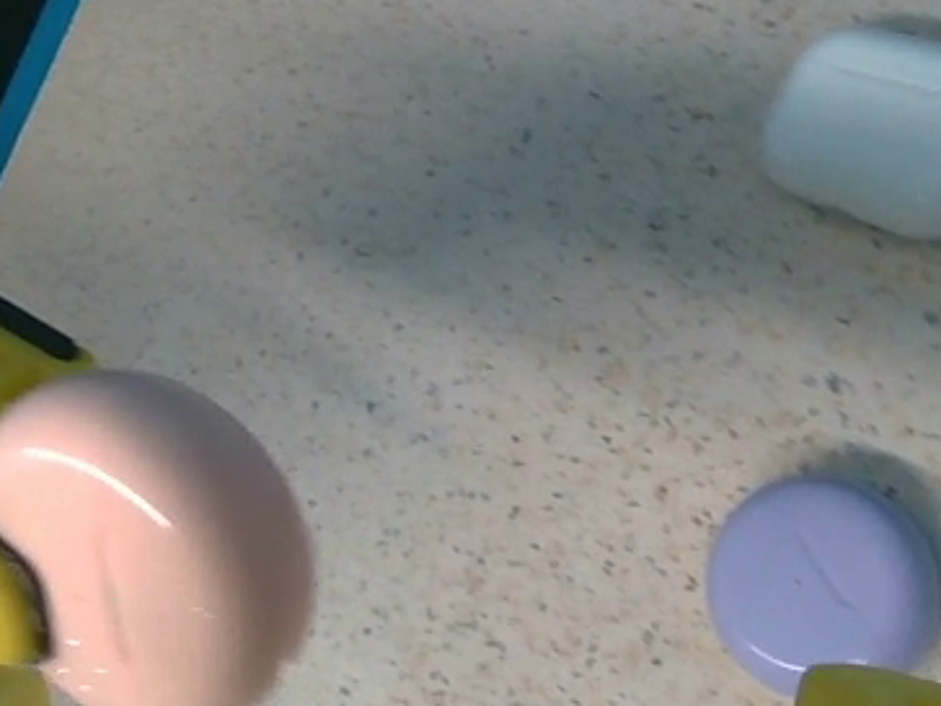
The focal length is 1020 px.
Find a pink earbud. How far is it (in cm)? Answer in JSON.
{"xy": [156, 523], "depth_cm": 11.4}
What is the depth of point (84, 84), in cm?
58.0
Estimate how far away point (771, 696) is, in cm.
23.3
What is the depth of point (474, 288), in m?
0.332
